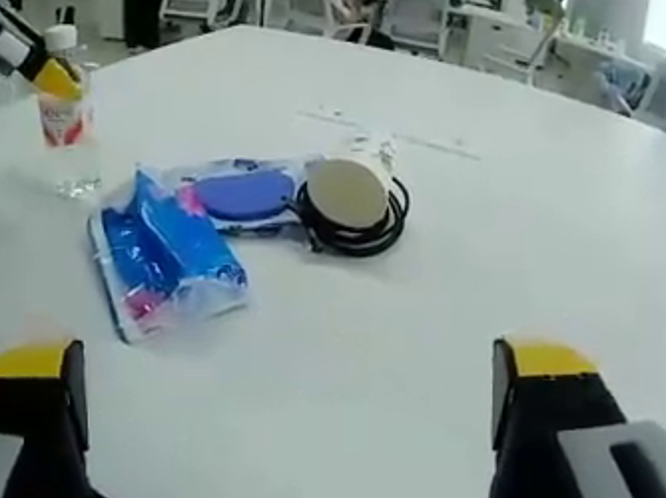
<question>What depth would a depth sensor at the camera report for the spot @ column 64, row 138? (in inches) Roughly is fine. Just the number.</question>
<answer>13</answer>
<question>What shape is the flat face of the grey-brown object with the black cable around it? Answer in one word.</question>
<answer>Round</answer>
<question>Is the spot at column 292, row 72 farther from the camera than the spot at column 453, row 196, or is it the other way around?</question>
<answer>spot at column 292, row 72</answer>
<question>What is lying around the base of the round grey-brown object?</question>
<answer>A coiled black cable is lying around it.</answer>
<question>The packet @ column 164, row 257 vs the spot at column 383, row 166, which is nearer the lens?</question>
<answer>packet @ column 164, row 257</answer>
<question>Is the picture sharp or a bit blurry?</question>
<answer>A bit blurry</answer>
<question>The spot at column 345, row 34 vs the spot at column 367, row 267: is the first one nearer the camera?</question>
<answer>nope</answer>
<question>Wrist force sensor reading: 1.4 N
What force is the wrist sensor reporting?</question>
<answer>1.4 N</answer>
